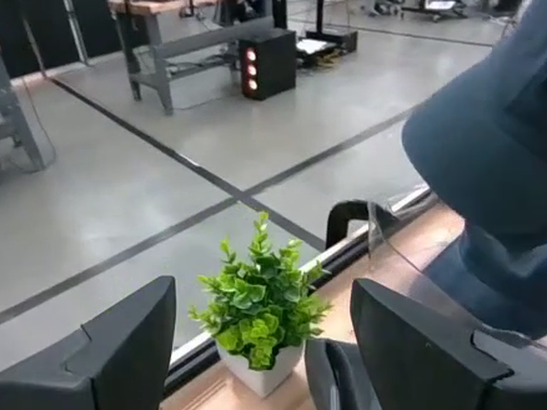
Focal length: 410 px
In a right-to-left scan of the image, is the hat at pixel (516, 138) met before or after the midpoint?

before

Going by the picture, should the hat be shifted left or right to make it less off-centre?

left

